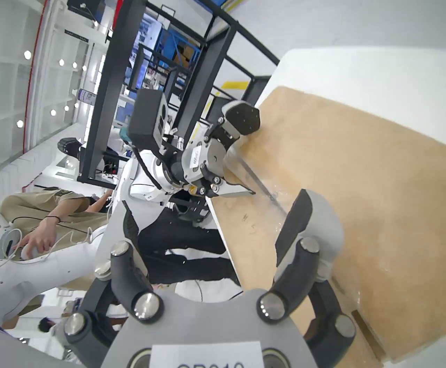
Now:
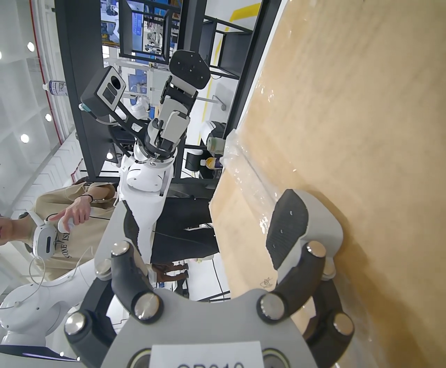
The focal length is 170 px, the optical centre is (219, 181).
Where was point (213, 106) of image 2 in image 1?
hidden
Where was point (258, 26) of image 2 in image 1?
[244, 97]
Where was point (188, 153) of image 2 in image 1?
hidden
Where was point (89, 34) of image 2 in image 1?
[123, 68]
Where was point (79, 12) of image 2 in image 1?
[124, 52]
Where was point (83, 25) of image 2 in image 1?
[122, 61]
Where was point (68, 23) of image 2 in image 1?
[117, 57]
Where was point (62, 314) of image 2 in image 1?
[25, 302]
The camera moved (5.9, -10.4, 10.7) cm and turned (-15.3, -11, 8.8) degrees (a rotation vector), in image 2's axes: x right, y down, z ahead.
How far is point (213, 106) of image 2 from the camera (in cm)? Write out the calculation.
Match in image 1: hidden, so can't triangulate
Depth ~ 178.8 cm
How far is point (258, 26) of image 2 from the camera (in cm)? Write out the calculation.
Match in image 1: (244, 97)
Lens distortion: too large to triangulate
Depth ~ 76.5 cm
